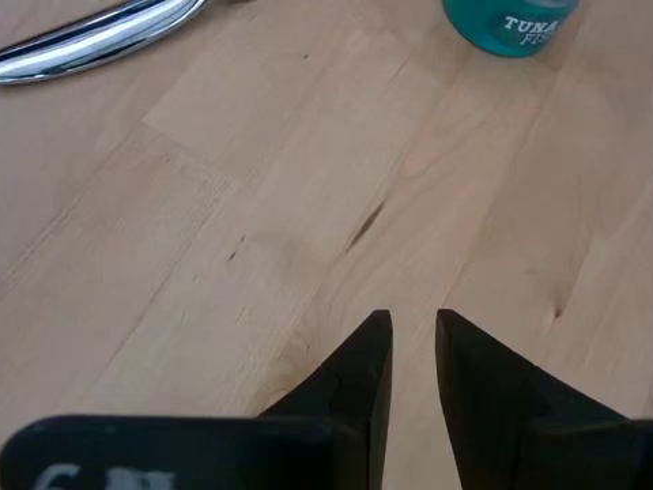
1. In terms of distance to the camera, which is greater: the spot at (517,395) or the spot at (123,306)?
the spot at (123,306)
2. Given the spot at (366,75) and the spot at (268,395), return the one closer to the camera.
the spot at (268,395)
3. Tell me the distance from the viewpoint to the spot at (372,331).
3.6 in
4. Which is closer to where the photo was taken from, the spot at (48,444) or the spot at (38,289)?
the spot at (48,444)
